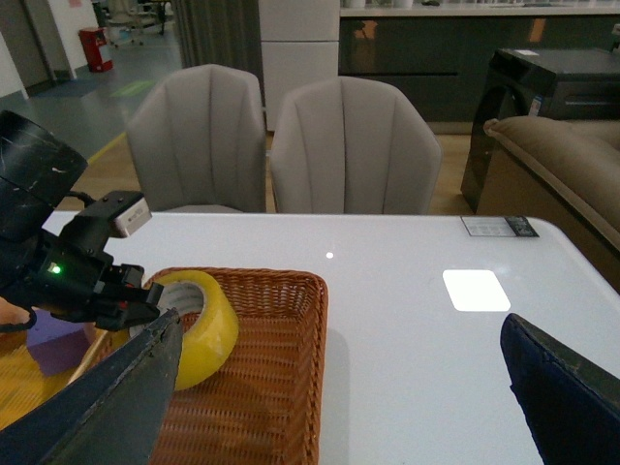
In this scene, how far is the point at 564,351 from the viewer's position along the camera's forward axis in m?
0.082

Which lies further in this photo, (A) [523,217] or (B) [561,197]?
(B) [561,197]

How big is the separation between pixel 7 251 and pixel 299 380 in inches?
12.17

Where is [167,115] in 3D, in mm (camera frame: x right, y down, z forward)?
(-412, -349, 1104)

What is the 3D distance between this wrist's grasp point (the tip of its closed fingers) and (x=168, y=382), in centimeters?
4.4

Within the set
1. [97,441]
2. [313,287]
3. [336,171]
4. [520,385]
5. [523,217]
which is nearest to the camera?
[97,441]

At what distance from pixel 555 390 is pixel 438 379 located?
17.40 inches

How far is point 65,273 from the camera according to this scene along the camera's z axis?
0.292 meters

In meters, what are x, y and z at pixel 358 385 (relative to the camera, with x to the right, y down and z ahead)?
(0.059, 0.180, 0.467)

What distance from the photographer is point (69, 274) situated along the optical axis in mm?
294

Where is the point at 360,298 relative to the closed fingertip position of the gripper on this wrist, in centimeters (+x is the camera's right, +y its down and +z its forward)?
(7.0, 7.3, 49.8)

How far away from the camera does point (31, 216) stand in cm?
26.1

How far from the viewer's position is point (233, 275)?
0.527 m

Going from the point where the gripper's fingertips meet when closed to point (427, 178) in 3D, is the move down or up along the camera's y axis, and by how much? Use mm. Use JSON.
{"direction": "up", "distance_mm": 176}

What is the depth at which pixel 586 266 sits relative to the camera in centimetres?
68.9

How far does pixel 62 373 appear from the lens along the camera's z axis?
470mm

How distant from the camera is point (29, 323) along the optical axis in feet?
1.133

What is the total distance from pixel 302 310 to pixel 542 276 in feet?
1.439

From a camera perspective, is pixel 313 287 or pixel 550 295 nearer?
pixel 313 287

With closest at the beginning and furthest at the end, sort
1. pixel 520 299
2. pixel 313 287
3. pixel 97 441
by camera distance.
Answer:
pixel 97 441
pixel 313 287
pixel 520 299

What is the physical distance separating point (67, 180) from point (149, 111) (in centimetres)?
91.5

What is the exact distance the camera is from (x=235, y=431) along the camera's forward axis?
40.4cm

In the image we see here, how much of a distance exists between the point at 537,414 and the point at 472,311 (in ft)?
1.794

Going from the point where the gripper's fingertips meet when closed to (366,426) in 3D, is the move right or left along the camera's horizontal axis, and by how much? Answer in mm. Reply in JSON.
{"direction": "right", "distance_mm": 54}

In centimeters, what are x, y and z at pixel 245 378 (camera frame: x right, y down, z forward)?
(-7.7, 16.8, 45.9)

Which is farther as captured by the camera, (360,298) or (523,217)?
(523,217)

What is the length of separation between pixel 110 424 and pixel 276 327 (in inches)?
18.21
